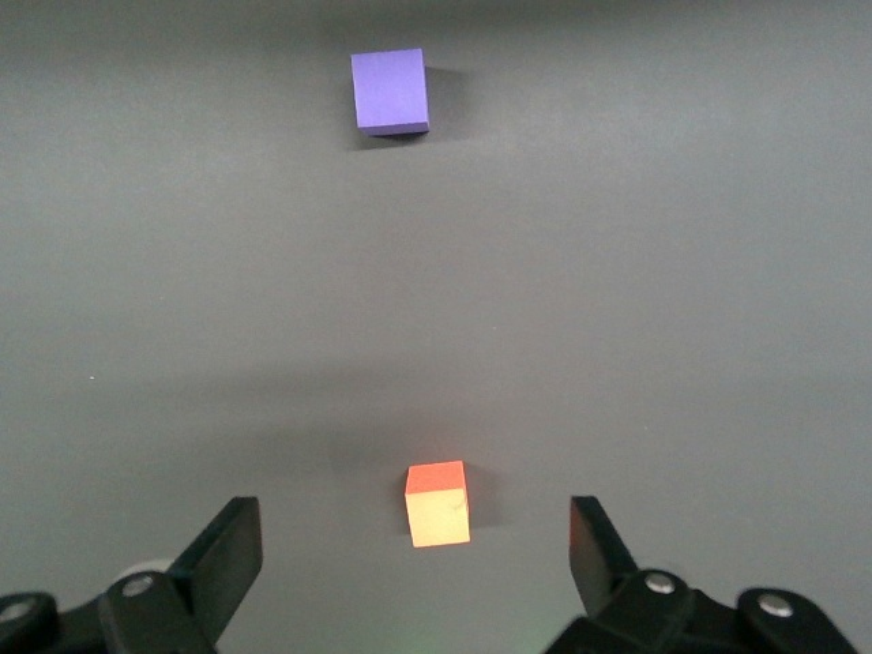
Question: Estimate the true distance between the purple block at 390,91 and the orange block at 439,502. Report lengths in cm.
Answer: 38.8 cm

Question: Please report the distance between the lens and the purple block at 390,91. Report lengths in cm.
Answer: 44.8 cm

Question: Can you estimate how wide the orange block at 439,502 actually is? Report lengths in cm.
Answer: 6.2 cm

